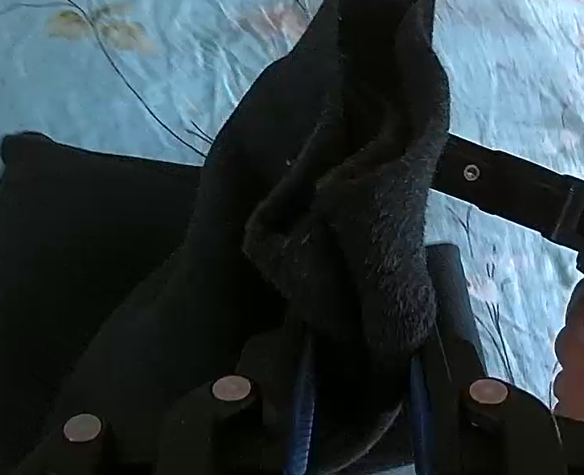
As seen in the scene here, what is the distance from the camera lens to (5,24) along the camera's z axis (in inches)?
11.10

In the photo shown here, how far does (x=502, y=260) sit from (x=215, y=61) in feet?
0.842

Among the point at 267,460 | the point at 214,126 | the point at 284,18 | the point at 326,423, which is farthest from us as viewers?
the point at 284,18

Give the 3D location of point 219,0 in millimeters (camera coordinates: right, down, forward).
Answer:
(-66, -196, 380)

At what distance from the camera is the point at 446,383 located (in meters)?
0.085

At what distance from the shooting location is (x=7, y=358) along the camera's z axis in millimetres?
194

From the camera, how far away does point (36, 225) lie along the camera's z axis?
22.2 cm

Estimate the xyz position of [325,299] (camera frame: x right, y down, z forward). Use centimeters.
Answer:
(0.6, 1.2, 9.7)

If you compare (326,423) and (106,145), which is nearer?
(326,423)

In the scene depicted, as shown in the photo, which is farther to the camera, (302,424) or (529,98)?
(529,98)

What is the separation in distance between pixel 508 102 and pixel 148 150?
0.350 metres

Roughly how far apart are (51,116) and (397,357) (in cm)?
26.2

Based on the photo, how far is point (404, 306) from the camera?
0.095 meters

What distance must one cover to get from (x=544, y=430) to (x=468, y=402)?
0.015 meters

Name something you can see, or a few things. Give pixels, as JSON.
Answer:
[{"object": "black pants", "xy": [339, 142]}]

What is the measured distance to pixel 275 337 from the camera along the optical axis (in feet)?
0.326

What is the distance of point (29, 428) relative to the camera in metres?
0.185

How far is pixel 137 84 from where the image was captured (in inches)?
12.18
